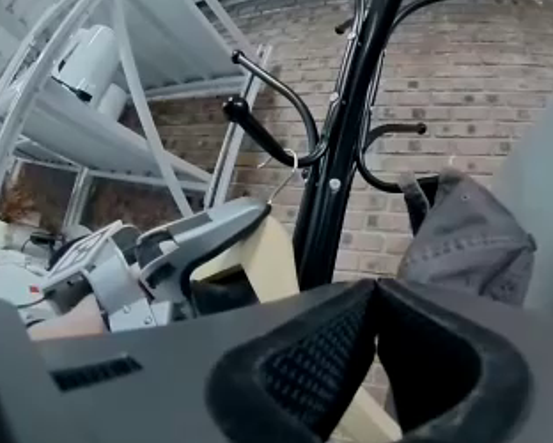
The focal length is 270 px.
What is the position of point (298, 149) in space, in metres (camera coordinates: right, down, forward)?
(0.068, -0.242, 0.905)

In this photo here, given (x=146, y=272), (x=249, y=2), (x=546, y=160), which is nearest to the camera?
(x=146, y=272)

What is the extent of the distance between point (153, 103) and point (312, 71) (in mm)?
915

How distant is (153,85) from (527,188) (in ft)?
5.146

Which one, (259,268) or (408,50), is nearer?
(259,268)

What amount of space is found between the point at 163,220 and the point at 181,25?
0.738m

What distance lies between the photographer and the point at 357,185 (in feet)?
2.563

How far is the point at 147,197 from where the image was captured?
1.242 meters

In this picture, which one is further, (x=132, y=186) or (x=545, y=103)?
(x=132, y=186)

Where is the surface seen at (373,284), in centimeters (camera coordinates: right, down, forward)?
(3.6, 2.6, 10.3)

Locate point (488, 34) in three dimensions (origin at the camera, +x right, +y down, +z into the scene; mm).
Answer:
(740, -674, 606)

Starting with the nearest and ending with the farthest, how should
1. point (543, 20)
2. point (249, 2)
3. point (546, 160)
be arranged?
point (546, 160)
point (543, 20)
point (249, 2)

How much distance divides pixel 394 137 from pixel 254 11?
3.615 feet

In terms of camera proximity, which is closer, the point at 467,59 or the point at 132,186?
the point at 467,59

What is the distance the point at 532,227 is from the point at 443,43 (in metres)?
0.806

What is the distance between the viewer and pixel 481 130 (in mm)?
605

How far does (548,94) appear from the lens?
0.491m

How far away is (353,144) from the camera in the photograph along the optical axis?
0.859 ft

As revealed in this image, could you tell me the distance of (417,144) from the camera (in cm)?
70.3

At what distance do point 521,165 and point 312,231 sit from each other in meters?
0.410

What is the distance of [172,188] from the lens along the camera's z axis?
76.5 cm

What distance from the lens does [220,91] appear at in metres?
1.111

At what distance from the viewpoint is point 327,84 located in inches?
35.46
